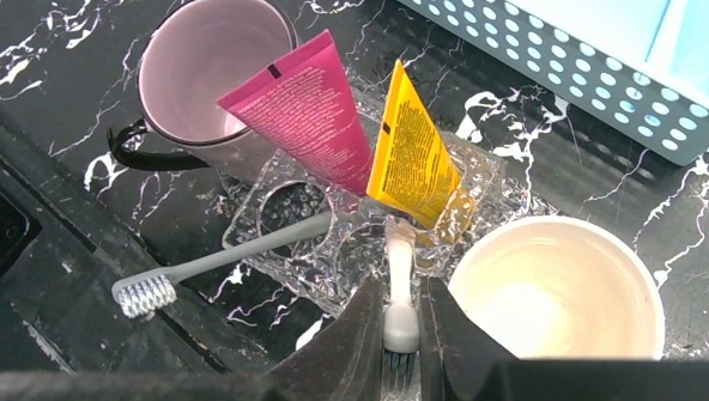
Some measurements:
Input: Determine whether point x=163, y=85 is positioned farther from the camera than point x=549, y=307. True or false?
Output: true
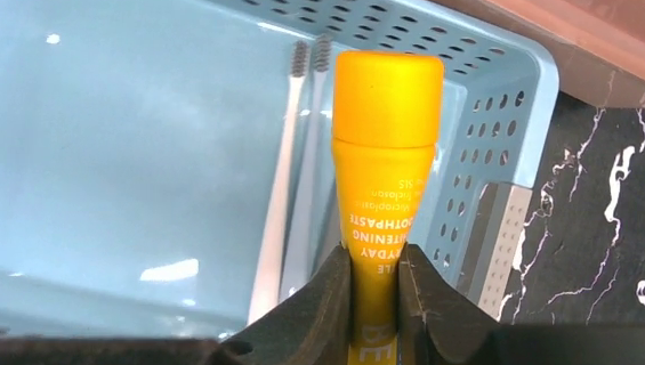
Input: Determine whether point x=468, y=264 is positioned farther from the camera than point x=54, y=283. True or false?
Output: false
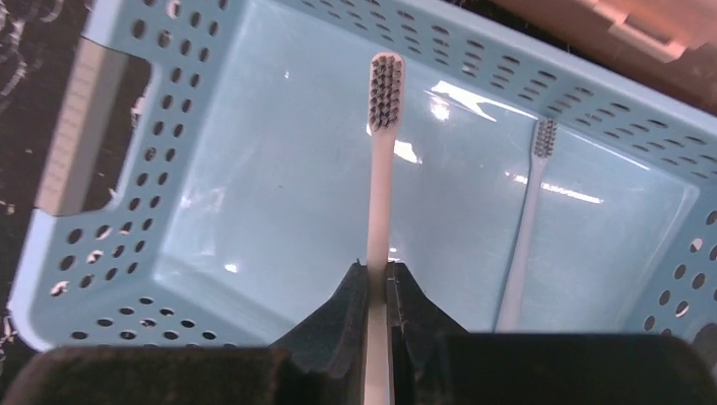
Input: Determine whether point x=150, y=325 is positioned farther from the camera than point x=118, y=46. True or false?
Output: true
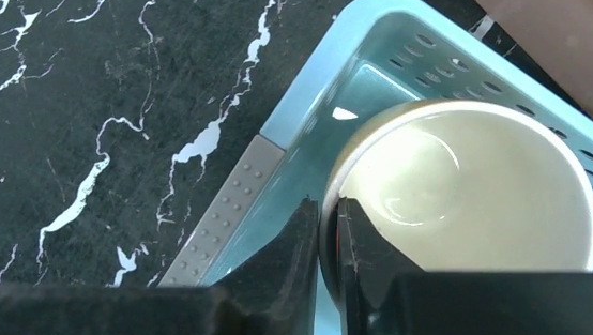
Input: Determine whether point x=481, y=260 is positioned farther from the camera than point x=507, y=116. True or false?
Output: true
